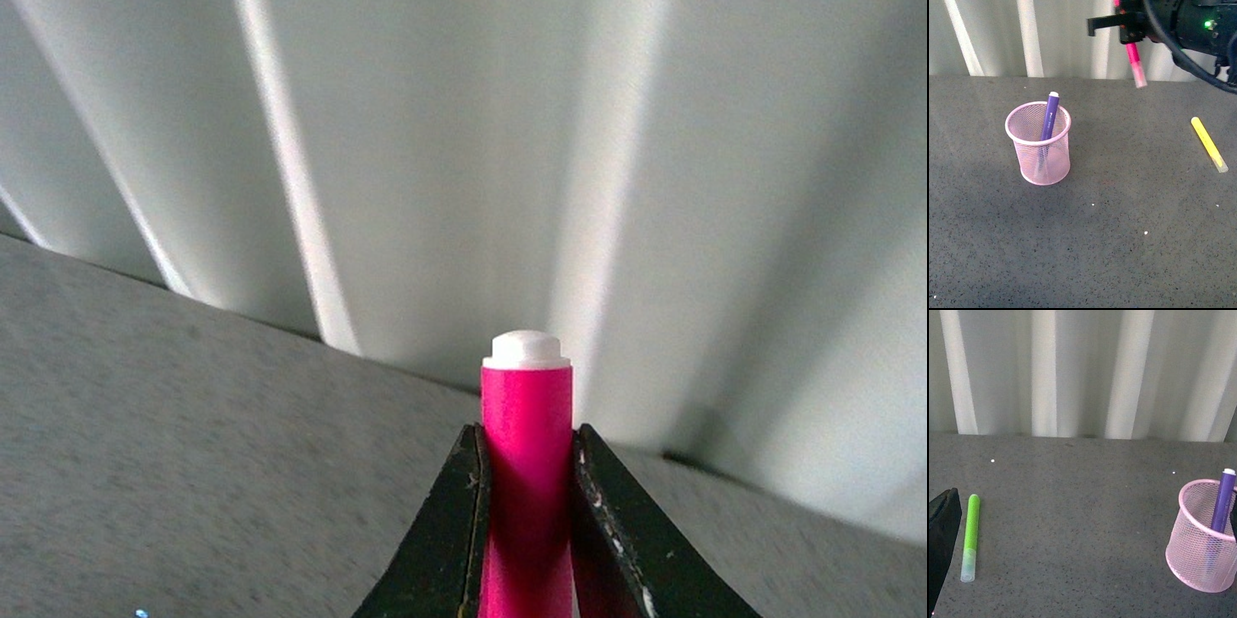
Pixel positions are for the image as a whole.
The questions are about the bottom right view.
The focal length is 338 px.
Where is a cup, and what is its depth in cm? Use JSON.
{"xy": [1204, 550], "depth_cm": 35.2}
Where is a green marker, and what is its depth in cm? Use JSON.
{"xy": [970, 536], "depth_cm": 42.6}
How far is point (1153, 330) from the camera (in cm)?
54.3
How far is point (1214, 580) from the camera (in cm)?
37.5
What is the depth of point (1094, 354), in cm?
60.6
